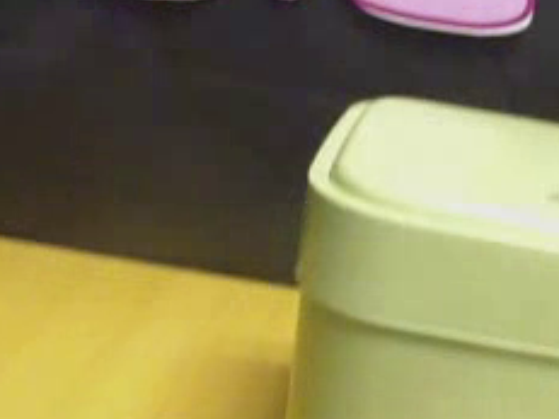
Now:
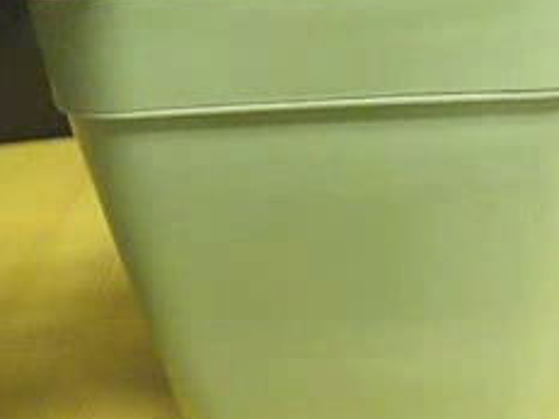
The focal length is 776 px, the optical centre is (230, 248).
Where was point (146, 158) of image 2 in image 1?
[362, 355]
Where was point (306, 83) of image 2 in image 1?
[523, 332]
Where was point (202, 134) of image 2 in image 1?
[414, 346]
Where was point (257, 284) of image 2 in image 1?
out of view
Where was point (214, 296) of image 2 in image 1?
out of view
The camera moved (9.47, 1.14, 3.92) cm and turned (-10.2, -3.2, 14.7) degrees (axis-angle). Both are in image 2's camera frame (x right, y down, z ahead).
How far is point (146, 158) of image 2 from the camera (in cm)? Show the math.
Match in image 1: (362, 355)
Lens distortion: too large to triangulate
Depth by eye ≈ 24.2 cm
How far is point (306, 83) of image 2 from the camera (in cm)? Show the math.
Match in image 1: (523, 332)
Lens distortion: too large to triangulate
Depth by eye ≈ 21.0 cm
